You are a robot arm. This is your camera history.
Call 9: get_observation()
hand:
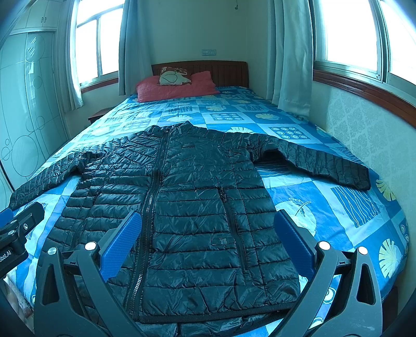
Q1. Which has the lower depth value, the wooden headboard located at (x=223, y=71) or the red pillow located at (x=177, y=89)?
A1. red pillow

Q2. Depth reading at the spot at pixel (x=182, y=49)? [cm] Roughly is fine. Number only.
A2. 142

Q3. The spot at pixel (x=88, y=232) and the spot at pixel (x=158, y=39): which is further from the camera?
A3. spot at pixel (x=158, y=39)

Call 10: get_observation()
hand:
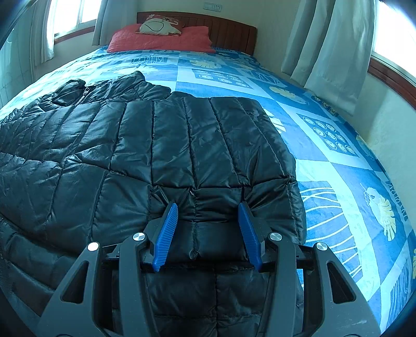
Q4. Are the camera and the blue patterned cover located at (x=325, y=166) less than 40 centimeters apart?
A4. Yes

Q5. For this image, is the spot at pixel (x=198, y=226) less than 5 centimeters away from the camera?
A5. No

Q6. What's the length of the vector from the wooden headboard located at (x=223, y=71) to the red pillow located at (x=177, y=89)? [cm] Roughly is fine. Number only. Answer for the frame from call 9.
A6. 63

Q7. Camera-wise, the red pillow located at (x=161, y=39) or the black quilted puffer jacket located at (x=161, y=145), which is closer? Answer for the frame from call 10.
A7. black quilted puffer jacket

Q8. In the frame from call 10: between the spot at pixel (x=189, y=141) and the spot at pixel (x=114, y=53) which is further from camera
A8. spot at pixel (x=114, y=53)

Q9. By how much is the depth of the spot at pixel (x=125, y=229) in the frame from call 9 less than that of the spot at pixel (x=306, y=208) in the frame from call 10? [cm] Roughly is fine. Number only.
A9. 5

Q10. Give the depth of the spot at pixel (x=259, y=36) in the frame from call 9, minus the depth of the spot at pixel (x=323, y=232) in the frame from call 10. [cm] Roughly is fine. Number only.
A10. 90

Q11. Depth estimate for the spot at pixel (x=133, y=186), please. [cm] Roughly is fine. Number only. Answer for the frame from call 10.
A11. 11

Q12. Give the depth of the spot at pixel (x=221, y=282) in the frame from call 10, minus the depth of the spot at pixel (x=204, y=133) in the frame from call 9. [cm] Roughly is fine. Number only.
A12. -49

